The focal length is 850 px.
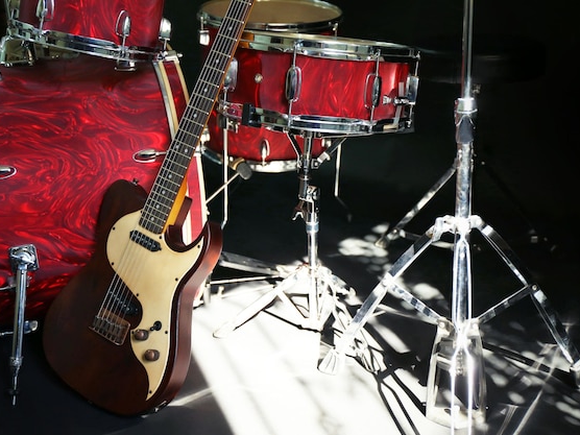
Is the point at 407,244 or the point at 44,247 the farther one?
the point at 407,244

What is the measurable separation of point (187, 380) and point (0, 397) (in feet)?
1.58

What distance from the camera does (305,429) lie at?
6.88 ft

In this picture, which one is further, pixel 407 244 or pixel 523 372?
pixel 407 244

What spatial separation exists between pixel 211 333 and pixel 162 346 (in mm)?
443

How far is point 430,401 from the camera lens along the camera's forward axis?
7.05ft

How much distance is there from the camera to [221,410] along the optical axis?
2.17m

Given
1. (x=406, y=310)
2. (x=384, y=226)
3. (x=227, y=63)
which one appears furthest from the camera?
(x=384, y=226)

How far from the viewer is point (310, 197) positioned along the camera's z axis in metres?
2.43

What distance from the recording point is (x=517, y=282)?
2.83m

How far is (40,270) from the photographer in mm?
2368

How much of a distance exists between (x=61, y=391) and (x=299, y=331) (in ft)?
2.33

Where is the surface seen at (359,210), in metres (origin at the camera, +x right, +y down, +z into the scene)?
(0.28, -0.03, 3.45)

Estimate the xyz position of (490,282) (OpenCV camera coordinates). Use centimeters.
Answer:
(67, 22, 284)

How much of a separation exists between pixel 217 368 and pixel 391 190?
1.54 m

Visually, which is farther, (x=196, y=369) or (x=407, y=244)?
(x=407, y=244)

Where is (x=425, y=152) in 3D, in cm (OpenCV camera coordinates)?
(59, -28, 370)

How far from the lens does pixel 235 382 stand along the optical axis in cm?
229

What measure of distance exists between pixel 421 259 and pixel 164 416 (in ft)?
4.01

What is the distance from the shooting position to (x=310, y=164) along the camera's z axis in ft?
8.00

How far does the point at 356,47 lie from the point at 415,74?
8.5 inches

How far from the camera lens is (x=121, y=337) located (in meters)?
2.16

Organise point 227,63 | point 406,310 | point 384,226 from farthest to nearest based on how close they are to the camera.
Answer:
point 384,226 > point 406,310 > point 227,63
